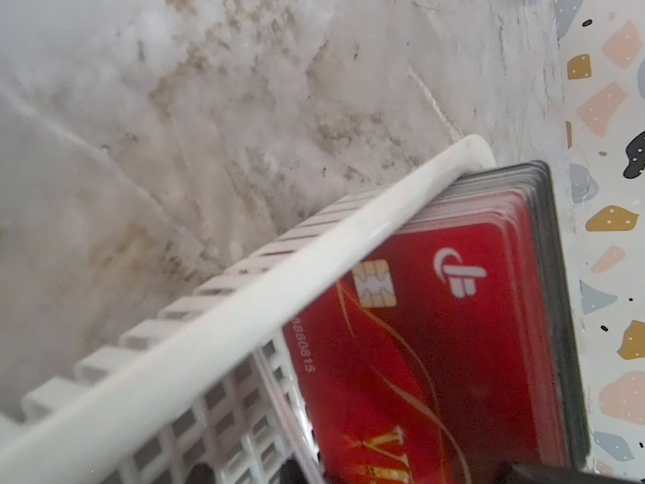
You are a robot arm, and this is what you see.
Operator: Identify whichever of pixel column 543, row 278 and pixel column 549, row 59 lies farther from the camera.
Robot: Pixel column 549, row 59
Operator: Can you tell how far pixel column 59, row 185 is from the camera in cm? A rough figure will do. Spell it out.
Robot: Seven centimetres
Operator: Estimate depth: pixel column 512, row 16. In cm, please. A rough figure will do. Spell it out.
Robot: Thirty-one centimetres
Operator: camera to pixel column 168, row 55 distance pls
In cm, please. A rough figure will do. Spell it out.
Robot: Nine centimetres
